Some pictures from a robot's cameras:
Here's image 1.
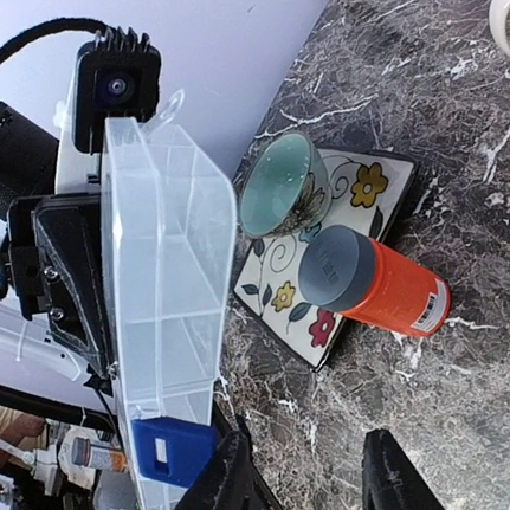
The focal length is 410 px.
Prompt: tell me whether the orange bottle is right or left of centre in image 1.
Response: right

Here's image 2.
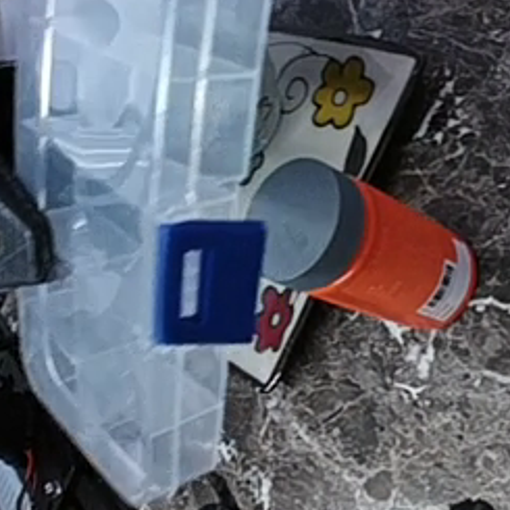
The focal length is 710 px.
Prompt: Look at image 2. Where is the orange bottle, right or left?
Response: right

